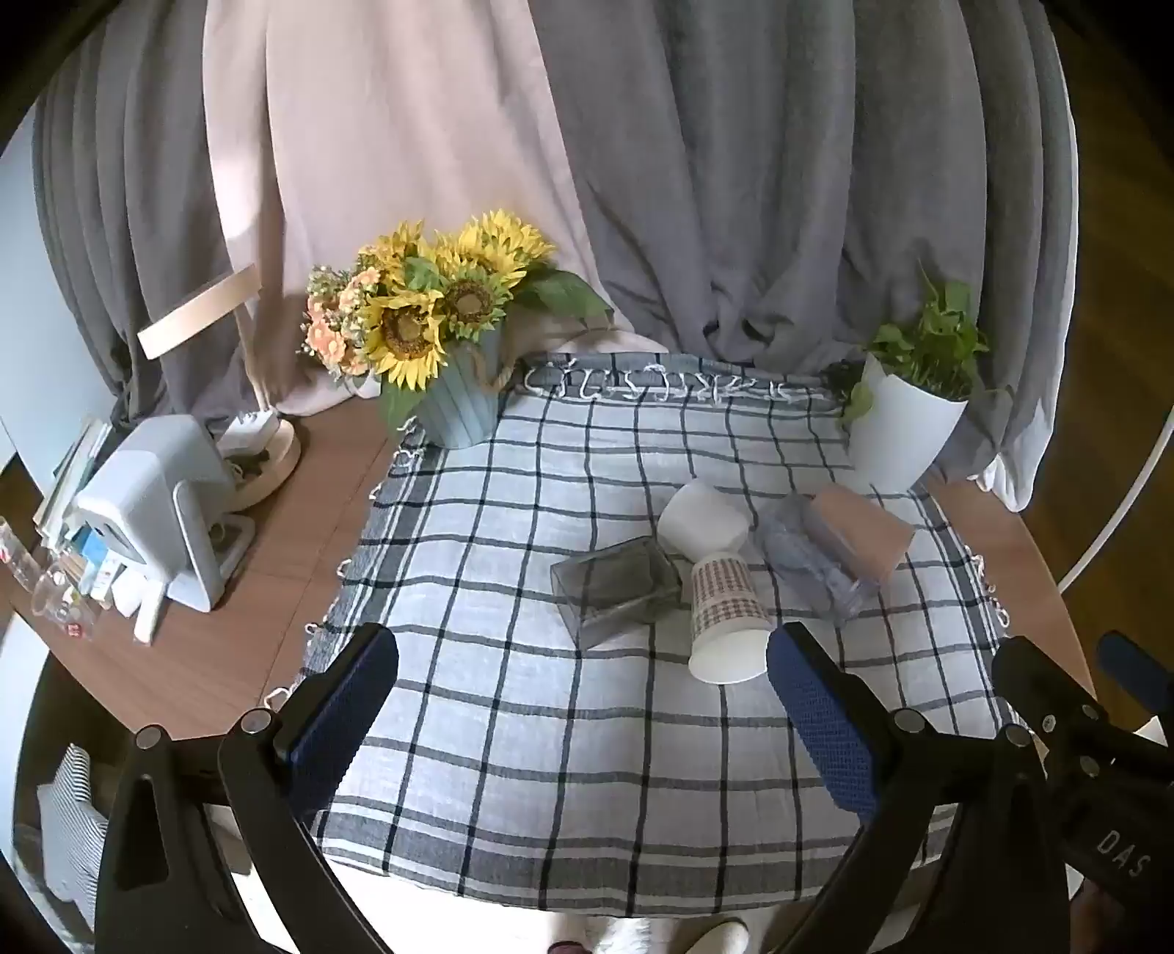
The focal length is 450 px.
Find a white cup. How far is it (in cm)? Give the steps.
Position in the image: (698, 521)
Opposite edges: (668, 502), (738, 549)
Size in the image = √((738 - 668)² + (549 - 502)²) = 84 px
Actual size ≈ 7.5 cm
Depth = focal length × actual size / size in the image = 450 × 7.5 / 84 = 40.2 cm
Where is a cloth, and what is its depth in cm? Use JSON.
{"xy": [523, 770], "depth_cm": 29.0}
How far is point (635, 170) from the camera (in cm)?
40.7
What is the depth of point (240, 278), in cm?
37.2
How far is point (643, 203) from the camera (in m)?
0.440
